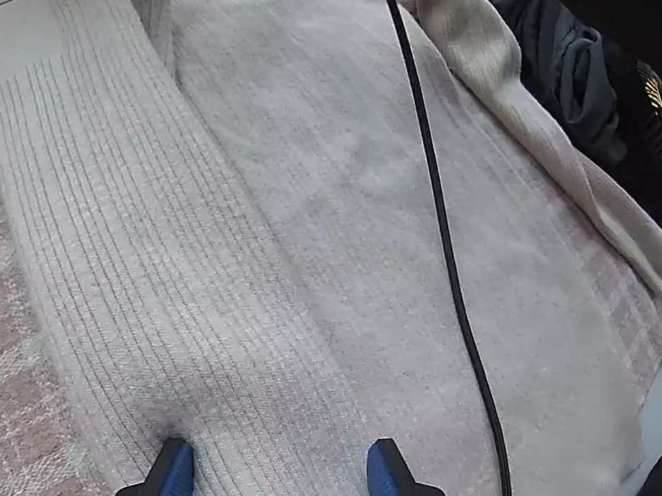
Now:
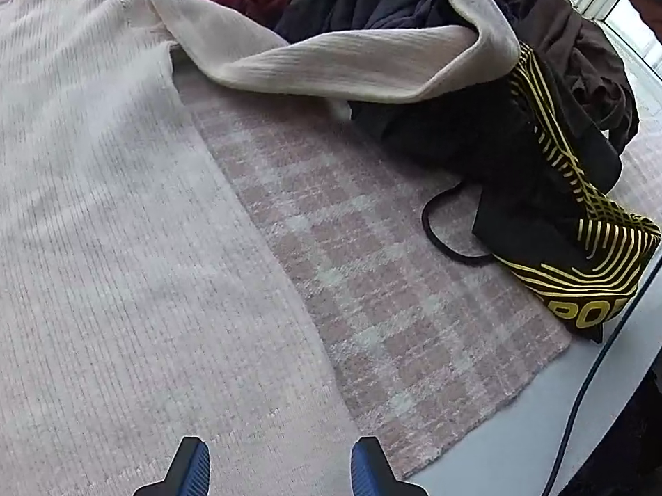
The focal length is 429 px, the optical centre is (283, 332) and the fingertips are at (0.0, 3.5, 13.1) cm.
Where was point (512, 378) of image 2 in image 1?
out of view
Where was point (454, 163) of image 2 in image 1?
[618, 170]
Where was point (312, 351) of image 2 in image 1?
[602, 324]
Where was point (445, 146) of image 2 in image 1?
[620, 152]
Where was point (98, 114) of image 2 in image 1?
[366, 63]
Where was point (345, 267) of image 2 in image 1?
[582, 253]
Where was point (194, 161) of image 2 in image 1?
[479, 138]
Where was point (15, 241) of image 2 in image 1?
[352, 190]
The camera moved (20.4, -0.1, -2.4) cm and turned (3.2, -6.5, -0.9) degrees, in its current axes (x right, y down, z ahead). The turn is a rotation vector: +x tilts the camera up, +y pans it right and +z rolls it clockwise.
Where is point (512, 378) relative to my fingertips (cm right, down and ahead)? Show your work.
Match in image 1: out of view, so can't triangulate
Estimated depth ~ 24.1 cm
Right of the camera ~ 14.4 cm
Down from the camera ~ 2.9 cm
From the fingertips = (right, down, depth) - fingertips = (14.4, 2.9, 24.1) - (0.0, 3.5, 13.1) = (14.4, -0.6, 11.0) cm
Between the fingers? no
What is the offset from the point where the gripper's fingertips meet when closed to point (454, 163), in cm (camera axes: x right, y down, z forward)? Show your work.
Match in image 1: (618, 170)
Lens distortion: too large to triangulate
Estimated depth ~ 27.3 cm
Right of the camera ~ 12.3 cm
Down from the camera ~ -12.2 cm
From the fingertips = (right, down, depth) - fingertips = (12.3, -12.2, 27.3) - (0.0, 3.5, 13.1) = (12.3, -15.7, 14.2) cm
Between the fingers? no
